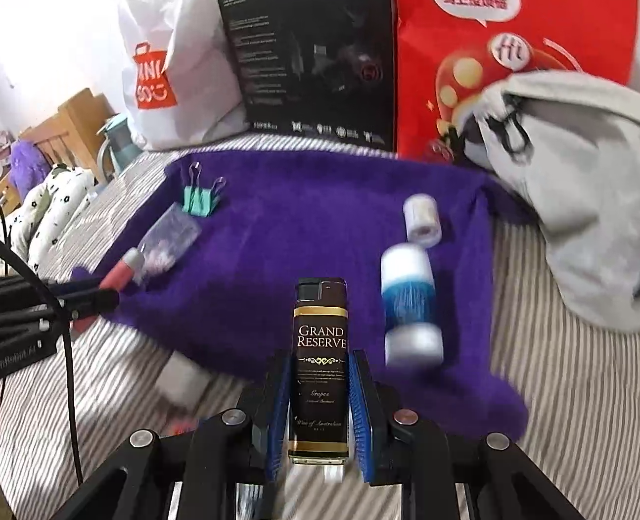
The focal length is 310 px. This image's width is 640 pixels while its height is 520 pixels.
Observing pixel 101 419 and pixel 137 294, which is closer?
pixel 101 419

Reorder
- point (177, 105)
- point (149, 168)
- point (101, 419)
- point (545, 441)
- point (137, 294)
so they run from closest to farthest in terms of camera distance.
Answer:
point (545, 441)
point (101, 419)
point (137, 294)
point (177, 105)
point (149, 168)

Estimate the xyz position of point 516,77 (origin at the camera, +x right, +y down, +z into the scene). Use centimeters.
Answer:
(13.9, -13.4, 15.5)

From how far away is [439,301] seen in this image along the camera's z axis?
208mm

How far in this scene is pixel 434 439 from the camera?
0.064 m

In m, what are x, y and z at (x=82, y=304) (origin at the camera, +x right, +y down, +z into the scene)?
(-0.156, 0.026, 0.154)

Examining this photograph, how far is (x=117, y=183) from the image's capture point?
41.8 centimetres

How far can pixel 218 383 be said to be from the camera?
0.197m

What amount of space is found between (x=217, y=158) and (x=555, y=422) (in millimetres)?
409

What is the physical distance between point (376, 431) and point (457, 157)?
0.289 meters

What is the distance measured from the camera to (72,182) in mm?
844

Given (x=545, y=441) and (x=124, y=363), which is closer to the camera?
(x=545, y=441)

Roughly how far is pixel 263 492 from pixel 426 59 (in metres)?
0.357

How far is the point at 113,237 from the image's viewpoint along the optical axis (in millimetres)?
329

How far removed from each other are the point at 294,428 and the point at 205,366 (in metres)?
0.126

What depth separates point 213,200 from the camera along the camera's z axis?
30.3cm

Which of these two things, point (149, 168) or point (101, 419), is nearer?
point (101, 419)

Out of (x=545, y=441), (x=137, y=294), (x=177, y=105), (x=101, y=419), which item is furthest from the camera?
(x=177, y=105)

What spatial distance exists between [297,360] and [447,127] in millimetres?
262

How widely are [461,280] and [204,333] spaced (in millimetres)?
186

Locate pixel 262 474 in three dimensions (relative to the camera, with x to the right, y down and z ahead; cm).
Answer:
(-1.4, 5.3, 6.1)

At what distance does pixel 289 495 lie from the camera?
0.144 m

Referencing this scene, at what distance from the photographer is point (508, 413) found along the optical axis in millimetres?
136
